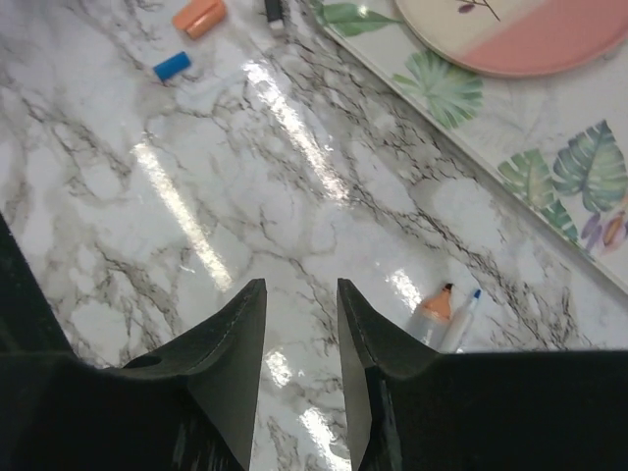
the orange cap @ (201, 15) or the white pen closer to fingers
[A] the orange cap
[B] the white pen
B
